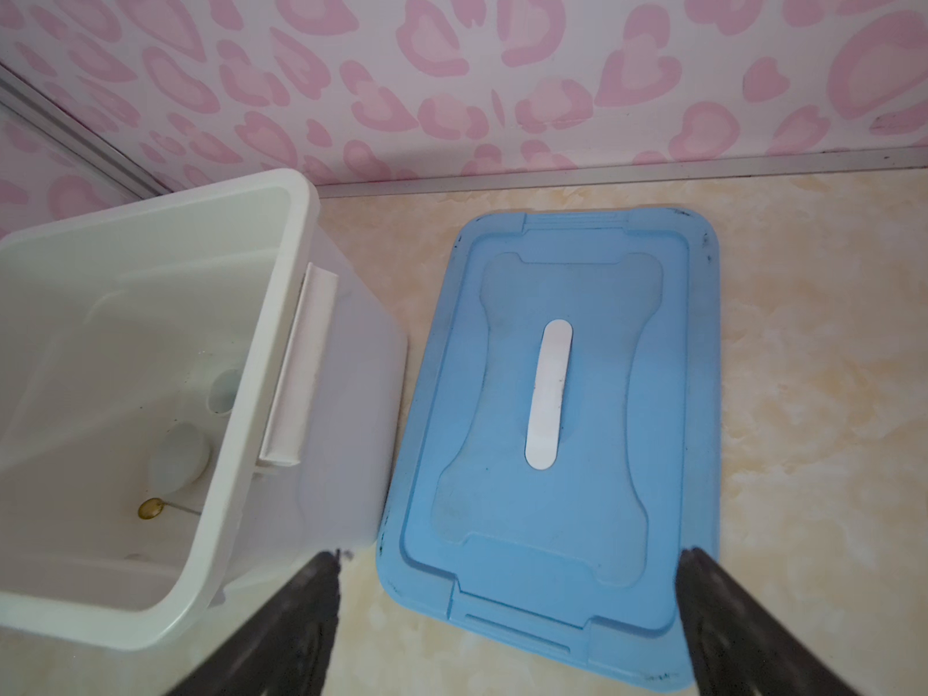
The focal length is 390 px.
### What's the depth to the blue lid? (in centimeters)
roughly 30.0 cm

### The blue lid: left or right of the hand?
right

